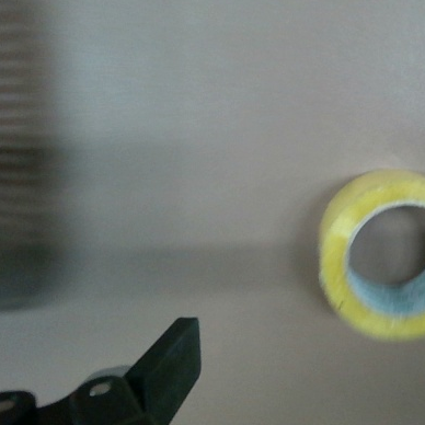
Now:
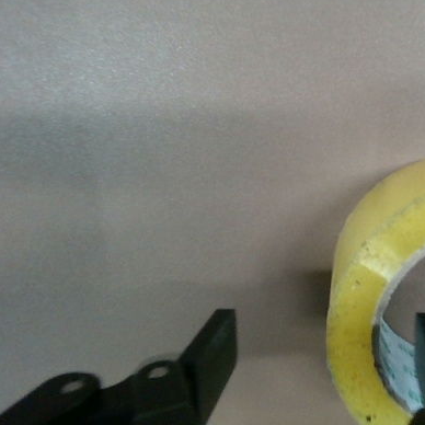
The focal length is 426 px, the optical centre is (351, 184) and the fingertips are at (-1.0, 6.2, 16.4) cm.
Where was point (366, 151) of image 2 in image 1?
[341, 165]
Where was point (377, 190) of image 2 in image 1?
[348, 185]
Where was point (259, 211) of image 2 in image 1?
[279, 198]
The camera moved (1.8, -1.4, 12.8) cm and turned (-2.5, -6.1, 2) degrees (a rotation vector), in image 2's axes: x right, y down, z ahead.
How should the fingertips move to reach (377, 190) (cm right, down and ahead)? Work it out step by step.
Match in image 1: (348, 185)
Lens distortion: small
With the camera's turn undone = (348, 185) rotated by (2.5, 6.1, -2) degrees = (393, 166)
Parallax in y = 166 − 190 = -24 px
Pixels from centre = 166 − 184 = -18 px
Depth = (focal length × move down − pixels from centre × move ahead) ÷ parallax = (426 × (-1.4) − (-18) × 12.8) ÷ (-24) = (-596.4 − (-230.4)) ÷ (-24) = -366 ÷ (-24) = 15.2 cm
Right of the camera = (x − centre x) × depth ÷ focal length = (377 − 351) × 15.2 ÷ 426 = 0.9 cm
Down from the camera = (y − centre y) × depth ÷ focal length = (190 − 184) × 15.2 ÷ 426 = 0.2 cm
From the fingertips = (right, down, depth) − fingertips = (0.9, 0.2, 15.2) − (-1.0, 6.2, 16.4) = (1.9, -6.0, -1.2) cm
Between the fingers? no
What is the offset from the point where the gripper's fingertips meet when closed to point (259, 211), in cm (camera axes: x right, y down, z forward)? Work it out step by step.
Match in image 1: (279, 198)
Lens distortion: small
With the camera's turn undone = (279, 198) rotated by (2.5, 6.1, -2) degrees = (325, 181)
Parallax in x = 325 − 259 = 66 px
Pixels from centre = 325 − 351 = -26 px
Depth = (focal length × move right − pixels from centre × move ahead) ÷ parallax = (426 × 1.8 − (-26) × 12.8) ÷ 66 = (766.8 − (-332.8)) ÷ 66 = 1099.6 ÷ 66 = 16.7 cm
Right of the camera = (x − centre x) × depth ÷ focal length = (259 − 351) × 16.7 ÷ 426 = -3.6 cm
Down from the camera = (y − centre y) × depth ÷ focal length = (211 − 184) × 16.7 ÷ 426 = 1.1 cm
From the fingertips = (right, down, depth) − fingertips = (-3.6, 1.1, 16.7) − (-1.0, 6.2, 16.4) = (-2.6, -5.1, 0.3) cm
Between the fingers? no
